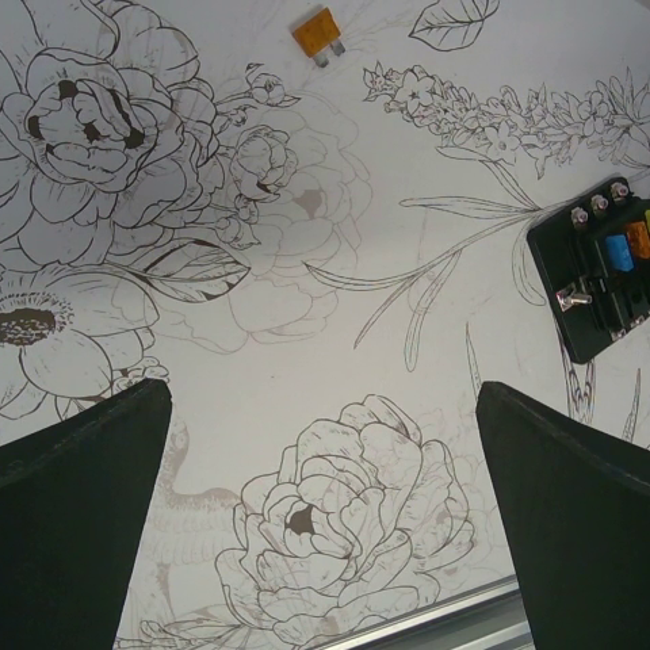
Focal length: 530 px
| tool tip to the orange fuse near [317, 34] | 164 millimetres |
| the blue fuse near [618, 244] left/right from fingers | right: 154 millimetres |
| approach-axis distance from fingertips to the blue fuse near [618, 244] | 121 millimetres |
